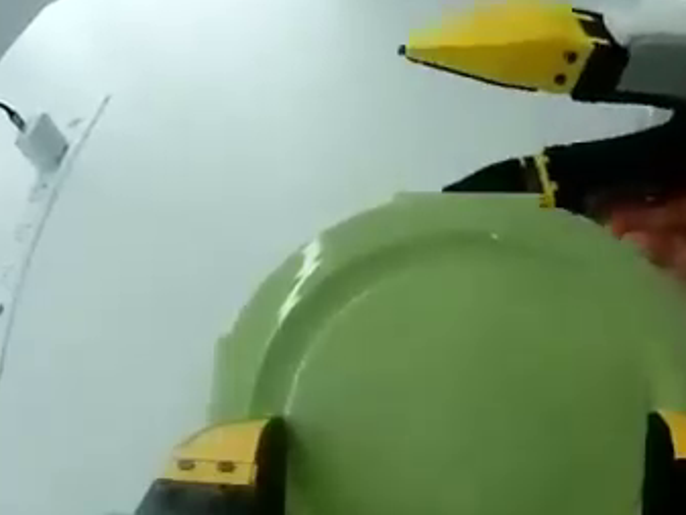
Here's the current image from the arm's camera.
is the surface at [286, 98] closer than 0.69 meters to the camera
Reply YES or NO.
YES
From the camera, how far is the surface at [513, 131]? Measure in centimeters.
It's about 24.2 centimeters away.
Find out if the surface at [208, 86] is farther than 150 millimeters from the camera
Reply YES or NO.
YES
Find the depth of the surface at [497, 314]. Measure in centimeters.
It's roughly 12.2 centimeters from the lens.
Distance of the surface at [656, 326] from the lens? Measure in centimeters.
10.5 centimeters, roughly.
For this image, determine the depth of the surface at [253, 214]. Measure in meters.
The camera is 0.257 meters from the surface at [253, 214].
